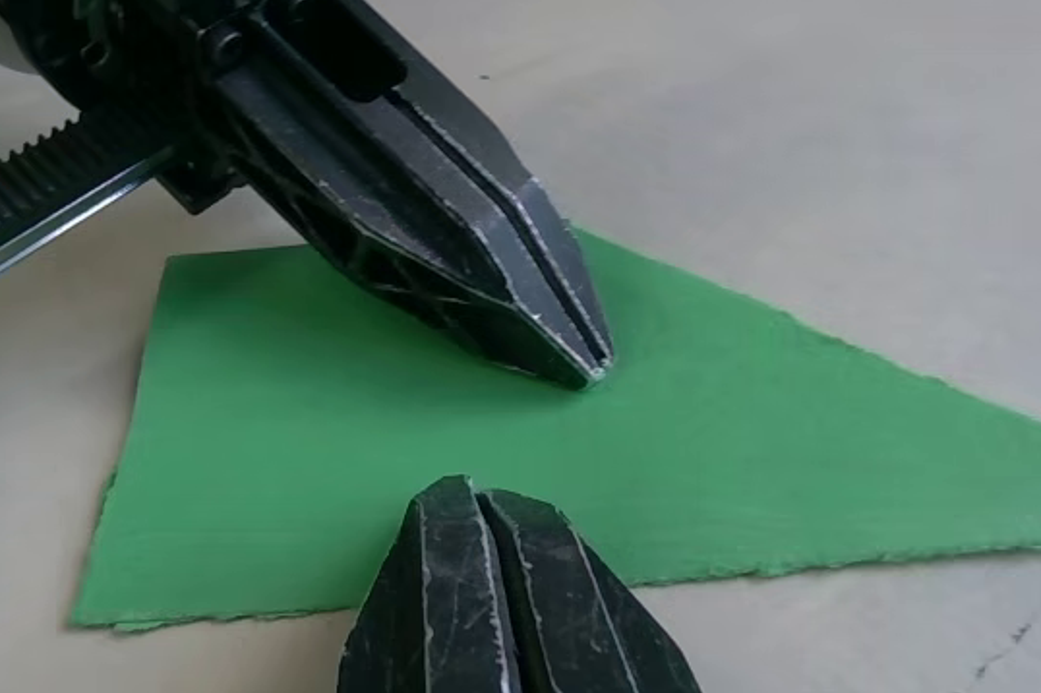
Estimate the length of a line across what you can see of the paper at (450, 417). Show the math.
True size ≈ 13.0 cm
Edges: (126, 444), (928, 379)
Size in pixels = √((928 - 126)² + (444 - 379)²) = 805 px
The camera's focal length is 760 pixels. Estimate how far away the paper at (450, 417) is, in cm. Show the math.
Depth = focal length · true size / size in pixels = 760 · 13.0 / 805 = 12.3 cm
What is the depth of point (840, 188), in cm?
14.5
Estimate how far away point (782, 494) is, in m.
0.11
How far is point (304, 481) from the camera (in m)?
0.12
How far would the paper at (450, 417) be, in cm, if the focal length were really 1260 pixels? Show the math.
Depth = focal length · true size / size in pixels = 1260 · 13.0 / 805 = 20.3 cm
